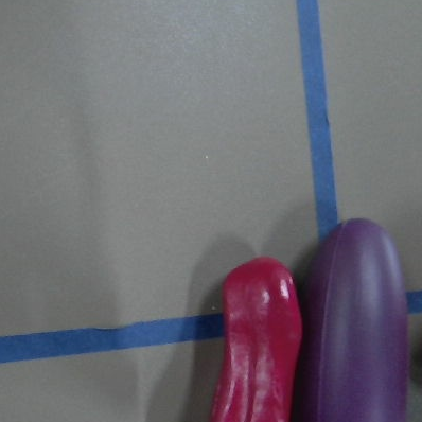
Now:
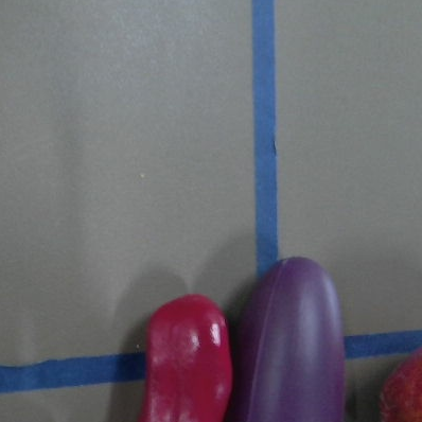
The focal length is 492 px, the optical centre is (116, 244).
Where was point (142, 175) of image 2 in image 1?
[206, 157]
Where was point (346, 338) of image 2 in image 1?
[409, 292]
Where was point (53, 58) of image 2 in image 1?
[122, 64]
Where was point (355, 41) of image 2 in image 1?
[400, 12]
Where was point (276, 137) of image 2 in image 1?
[328, 110]
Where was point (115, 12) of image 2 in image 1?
[171, 16]
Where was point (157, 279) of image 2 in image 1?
[226, 247]
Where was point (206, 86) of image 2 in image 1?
[258, 71]
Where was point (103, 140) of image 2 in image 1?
[169, 130]
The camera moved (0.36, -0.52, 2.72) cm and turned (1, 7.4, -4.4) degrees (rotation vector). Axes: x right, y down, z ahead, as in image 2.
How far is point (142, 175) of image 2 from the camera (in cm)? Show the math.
Same point in image 1: (206, 157)
Lens distortion: small
Without the rotation = (206, 157) rotated by (-1, -7.4, 4.4) degrees = (147, 172)
Disparity in x = 147 - 142 = 5 px, too small to triangulate
Depth: about 17.4 cm
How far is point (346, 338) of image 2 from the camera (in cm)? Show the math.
Same point in image 1: (409, 292)
Lens distortion: small
Without the rotation = (409, 292) rotated by (-1, -7.4, 4.4) degrees = (325, 316)
Disparity in y = 316 - 338 = -22 px
Pixels from centre = 316 - 244 = 72 px
Depth = (focal length * move down - pixels from centre * move ahead) / disparity = (492 * (-0.52) - 72 * 2.72) / (-22) = (-255.84 - 195.84) / (-22) = -451.68 / (-22) = 20.5 cm
